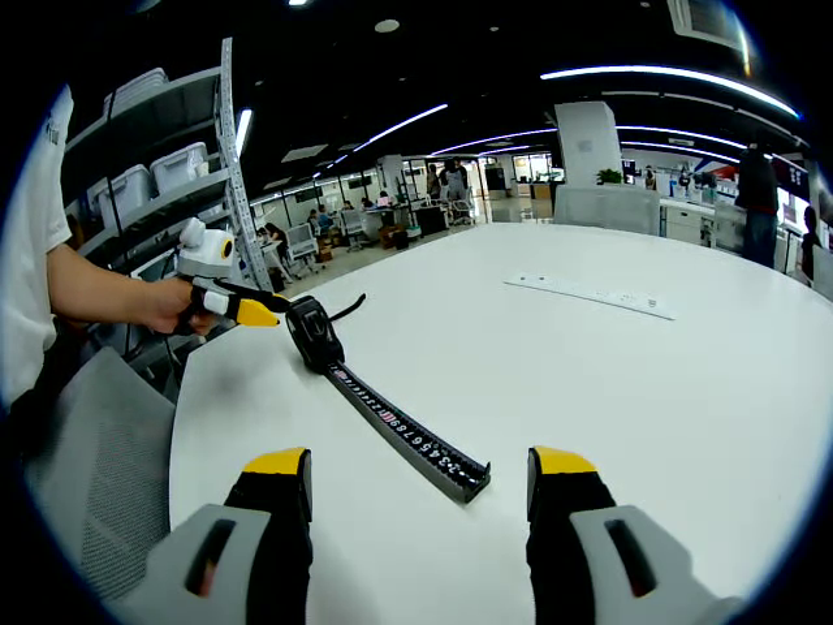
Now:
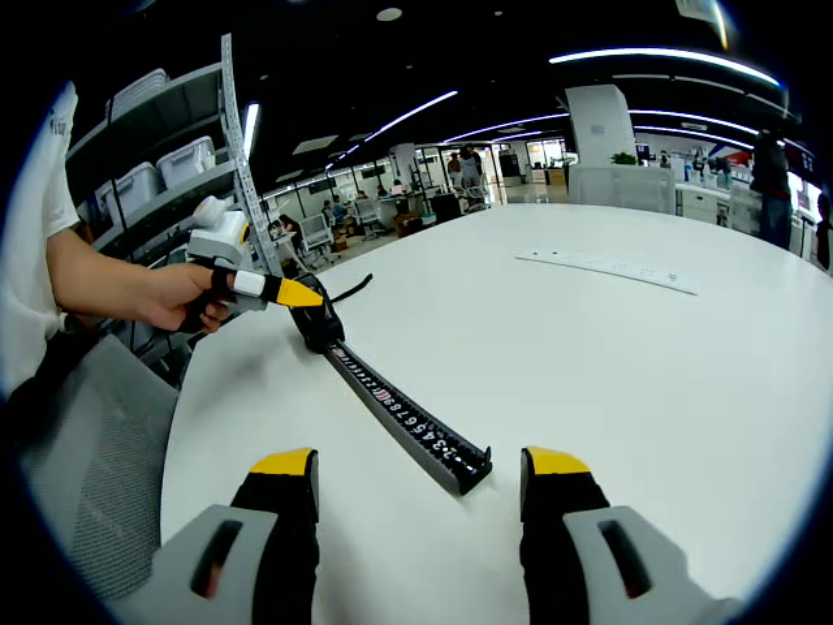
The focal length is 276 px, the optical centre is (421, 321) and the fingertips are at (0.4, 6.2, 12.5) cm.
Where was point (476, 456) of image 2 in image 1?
[477, 470]
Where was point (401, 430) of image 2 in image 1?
[409, 449]
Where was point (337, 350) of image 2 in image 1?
[339, 372]
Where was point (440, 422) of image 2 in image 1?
[444, 441]
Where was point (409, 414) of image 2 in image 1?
[414, 435]
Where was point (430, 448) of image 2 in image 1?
[436, 464]
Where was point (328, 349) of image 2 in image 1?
[330, 371]
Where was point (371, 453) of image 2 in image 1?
[381, 469]
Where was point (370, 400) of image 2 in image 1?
[376, 421]
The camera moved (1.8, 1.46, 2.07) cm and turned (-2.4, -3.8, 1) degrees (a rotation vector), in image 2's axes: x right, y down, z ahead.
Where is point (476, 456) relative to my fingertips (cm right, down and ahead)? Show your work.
In image 1: (477, 470)
Lens distortion: too large to triangulate
Depth by eye ≈ 13.6 cm
Right of the camera ≈ 3.0 cm
Down from the camera ≈ 7.4 cm
From the fingertips = (right, down, depth) − fingertips = (3.0, 7.4, 13.6) − (0.4, 6.2, 12.5) = (2.6, 1.2, 1.1) cm
Between the fingers? maybe
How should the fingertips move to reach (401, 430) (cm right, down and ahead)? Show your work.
In image 1: (409, 449)
Lens distortion: small
With the camera's turn undone = (409, 449) rotated by (2.4, 3.8, -1) degrees = (429, 435)
Parallax in x = 429 − 401 = 28 px
Pixels from centre = 429 − 421 = 8 px
Depth = (focal length × move right − pixels from centre × move ahead) ÷ parallax = (276 × 1.8 − 8 × 2.07) ÷ 28 = (496.8 − 16.56) ÷ 28 = 480.24 ÷ 28 = 17.2 cm
Right of the camera ≈ -1.3 cm
Down from the camera ≈ 7.2 cm
From the fingertips = (right, down, depth) − fingertips = (-1.3, 7.2, 17.2) − (0.4, 6.2, 12.5) = (-1.7, 1.0, 4.7) cm
Between the fingers? no
